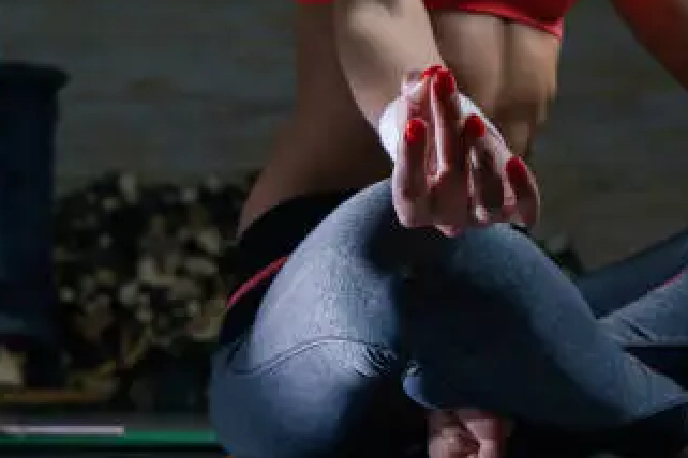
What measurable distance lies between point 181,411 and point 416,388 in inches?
95.5

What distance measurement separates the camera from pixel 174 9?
4.37m

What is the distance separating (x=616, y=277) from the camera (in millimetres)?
1858

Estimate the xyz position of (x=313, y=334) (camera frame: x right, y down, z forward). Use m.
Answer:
(-0.03, 0.09, 1.46)

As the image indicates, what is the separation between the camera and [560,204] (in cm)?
436

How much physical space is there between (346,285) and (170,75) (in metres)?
3.01

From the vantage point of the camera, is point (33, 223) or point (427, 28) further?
point (33, 223)

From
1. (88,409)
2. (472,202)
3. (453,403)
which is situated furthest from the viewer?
(88,409)

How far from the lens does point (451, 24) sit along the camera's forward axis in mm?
1718

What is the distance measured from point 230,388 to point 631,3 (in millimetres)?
708

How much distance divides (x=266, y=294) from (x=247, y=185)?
2637 millimetres

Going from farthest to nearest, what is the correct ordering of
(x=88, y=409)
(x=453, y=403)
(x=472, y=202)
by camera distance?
(x=88, y=409)
(x=453, y=403)
(x=472, y=202)

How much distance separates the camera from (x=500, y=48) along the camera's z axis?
1748 millimetres

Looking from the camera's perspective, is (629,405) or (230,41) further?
(230,41)

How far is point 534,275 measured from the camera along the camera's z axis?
141 cm

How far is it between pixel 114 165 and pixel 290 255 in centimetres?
274

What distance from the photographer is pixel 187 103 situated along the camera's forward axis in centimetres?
435

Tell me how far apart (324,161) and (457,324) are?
0.35 metres

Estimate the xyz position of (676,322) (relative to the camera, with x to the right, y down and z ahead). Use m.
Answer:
(0.33, 0.09, 1.68)

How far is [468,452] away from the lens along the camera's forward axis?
1520 mm

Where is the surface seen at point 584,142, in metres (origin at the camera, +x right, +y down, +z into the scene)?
(0.61, -0.22, 4.37)

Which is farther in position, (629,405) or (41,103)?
(41,103)

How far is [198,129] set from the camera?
4.33 metres
